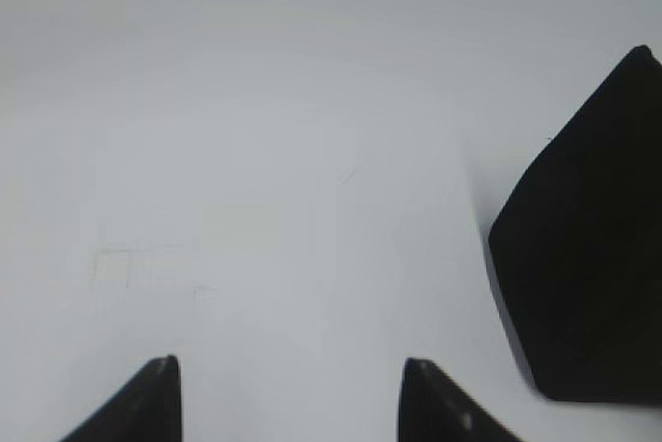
Horizontally, the black bag @ (584, 261) is offset from the gripper to the right.
The estimated depth of the black bag @ (584, 261) from the camera is 11.5 inches.
